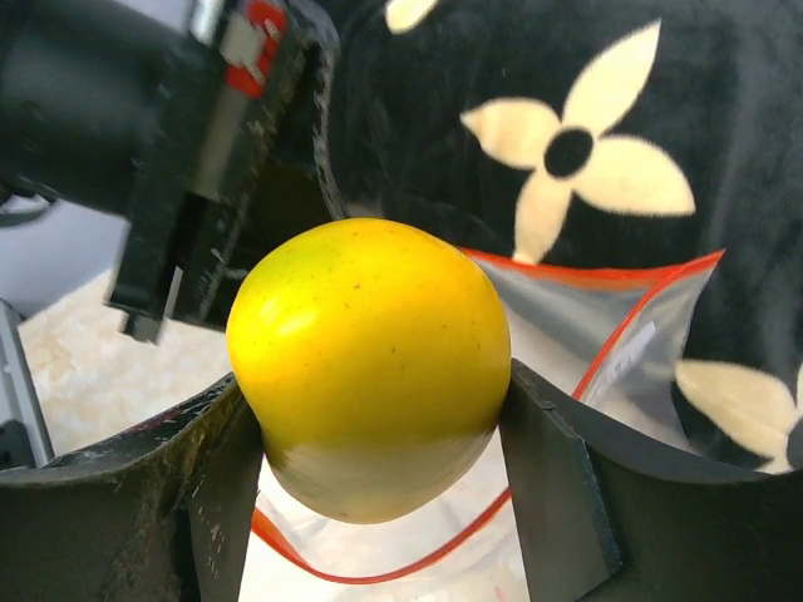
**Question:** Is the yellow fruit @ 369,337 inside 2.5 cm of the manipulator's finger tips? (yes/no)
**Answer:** no

